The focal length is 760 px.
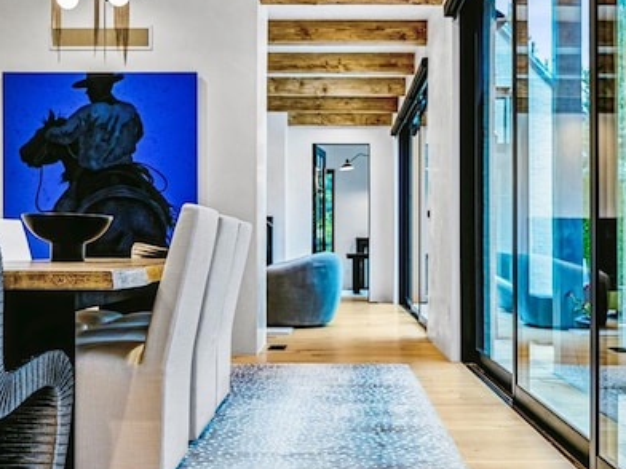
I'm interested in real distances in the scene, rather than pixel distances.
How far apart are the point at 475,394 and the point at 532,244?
3.00 ft

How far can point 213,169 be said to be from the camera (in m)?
5.54

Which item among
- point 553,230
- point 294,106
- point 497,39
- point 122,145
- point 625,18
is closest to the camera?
point 625,18

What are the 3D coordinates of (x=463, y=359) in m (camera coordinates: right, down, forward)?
(1.03, 0.86, 5.08)

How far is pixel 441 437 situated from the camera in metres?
3.00

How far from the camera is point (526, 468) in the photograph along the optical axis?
2597 millimetres

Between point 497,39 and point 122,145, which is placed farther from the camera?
point 122,145

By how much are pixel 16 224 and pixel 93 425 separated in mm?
2218

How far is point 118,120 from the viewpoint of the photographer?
18.1ft

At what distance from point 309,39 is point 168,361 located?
16.4ft

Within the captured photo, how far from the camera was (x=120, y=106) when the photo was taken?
552cm

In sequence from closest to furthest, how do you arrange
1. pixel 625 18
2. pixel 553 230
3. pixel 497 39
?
pixel 625 18 → pixel 553 230 → pixel 497 39

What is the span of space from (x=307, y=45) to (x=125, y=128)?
7.19 feet

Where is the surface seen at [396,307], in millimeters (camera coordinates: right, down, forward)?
(1132, 980, 10111)

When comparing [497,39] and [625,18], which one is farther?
[497,39]

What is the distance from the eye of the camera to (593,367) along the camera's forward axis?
2508mm

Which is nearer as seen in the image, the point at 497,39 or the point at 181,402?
the point at 181,402

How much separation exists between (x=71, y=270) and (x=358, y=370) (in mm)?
2821

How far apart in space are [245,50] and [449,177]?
5.71ft

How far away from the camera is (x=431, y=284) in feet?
20.7

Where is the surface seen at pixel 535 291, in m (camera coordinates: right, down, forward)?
(1.04, 0.26, 3.46)

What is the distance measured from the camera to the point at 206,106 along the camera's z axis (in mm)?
5555

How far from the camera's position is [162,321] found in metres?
2.34
